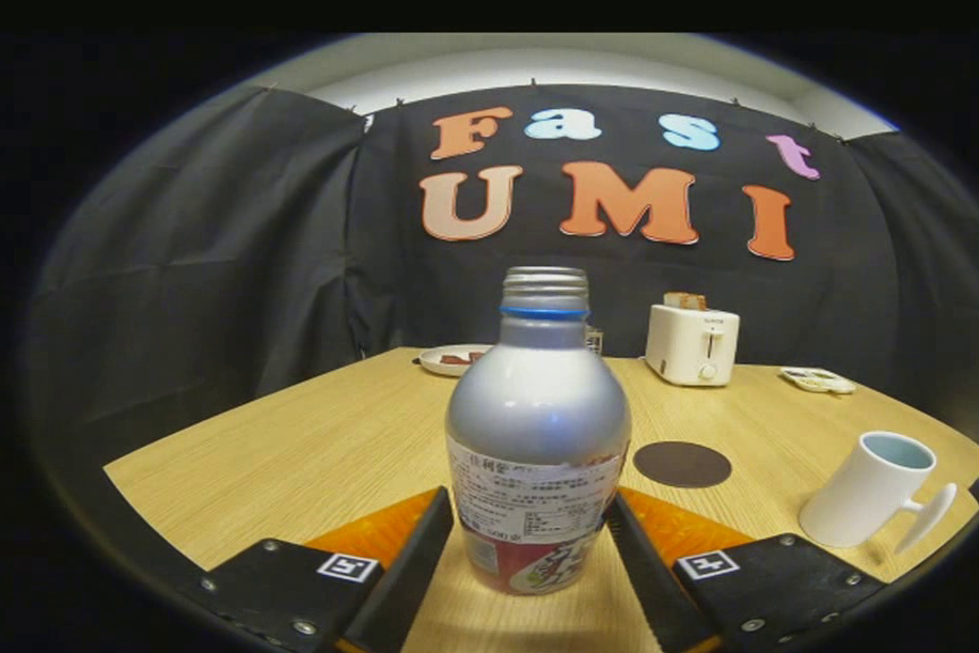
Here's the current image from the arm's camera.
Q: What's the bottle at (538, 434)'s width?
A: I'd put it at 6.7 centimeters.
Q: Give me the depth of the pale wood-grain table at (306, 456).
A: It's roughly 30.0 centimeters from the lens.
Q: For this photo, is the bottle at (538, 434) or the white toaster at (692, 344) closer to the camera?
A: The bottle is nearer.
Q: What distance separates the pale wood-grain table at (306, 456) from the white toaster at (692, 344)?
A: Roughly 57.2 centimeters in a straight line.
